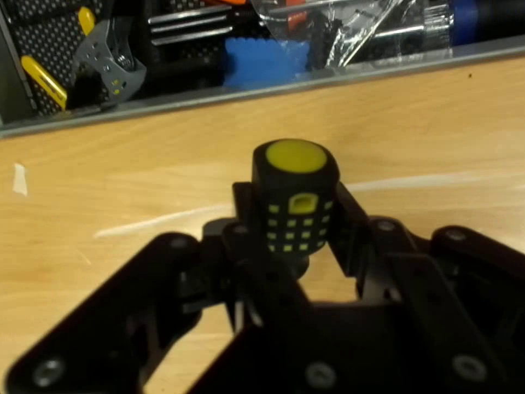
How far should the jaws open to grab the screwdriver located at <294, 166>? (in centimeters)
Approx. 2.7 centimeters

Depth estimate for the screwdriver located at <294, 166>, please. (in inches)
Approx. 5.6 inches

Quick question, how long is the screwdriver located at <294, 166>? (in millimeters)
Approx. 46 millimeters

